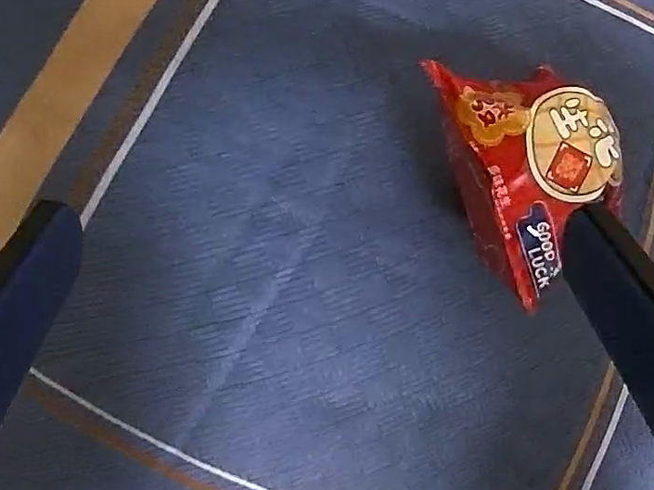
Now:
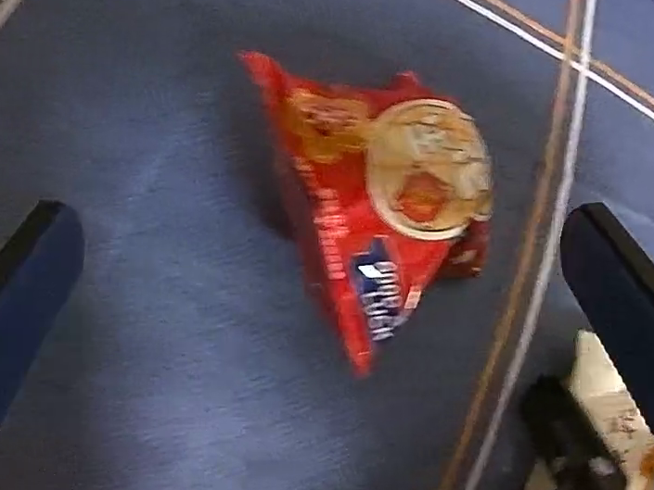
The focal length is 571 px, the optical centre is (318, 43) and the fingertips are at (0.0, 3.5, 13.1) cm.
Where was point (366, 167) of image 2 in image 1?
[525, 147]
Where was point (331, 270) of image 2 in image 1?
[504, 231]
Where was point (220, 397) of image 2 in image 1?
[404, 356]
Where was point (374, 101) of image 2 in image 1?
[524, 92]
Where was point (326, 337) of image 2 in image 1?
[498, 292]
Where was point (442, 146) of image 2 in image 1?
[581, 125]
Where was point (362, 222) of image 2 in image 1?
[523, 192]
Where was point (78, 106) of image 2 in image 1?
[266, 118]
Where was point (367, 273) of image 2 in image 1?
[532, 232]
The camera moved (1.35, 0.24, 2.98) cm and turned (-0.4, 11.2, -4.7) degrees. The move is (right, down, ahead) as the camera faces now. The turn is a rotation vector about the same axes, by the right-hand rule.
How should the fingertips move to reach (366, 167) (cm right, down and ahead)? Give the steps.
Same point in image 1: (525, 147)
Lens distortion: too large to triangulate
Estimated depth: about 12.2 cm
Right of the camera = (x - centre x) * depth / focal length = (366 - 318) * 12.2 / 571 = 1.0 cm
Down from the camera = (y - centre y) * depth / focal length = (167 - 43) * 12.2 / 571 = 2.6 cm
Offset = (right, down, depth) - fingertips = (1.0, 2.6, 12.2) - (0.0, 3.5, 13.1) = (1.0, -0.9, -0.9) cm
Would the fingertips close on that exact spot? yes
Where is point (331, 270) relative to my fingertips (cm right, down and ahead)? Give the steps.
Same point in image 1: (504, 231)
Lens distortion: too large to triangulate
Estimated depth: about 11.4 cm
Right of the camera: about 0.3 cm
Down from the camera: about 4.8 cm
Offset = (right, down, depth) - fingertips = (0.3, 4.8, 11.4) - (0.0, 3.5, 13.1) = (0.3, 1.3, -1.7) cm
Would the fingertips close on that exact spot? yes
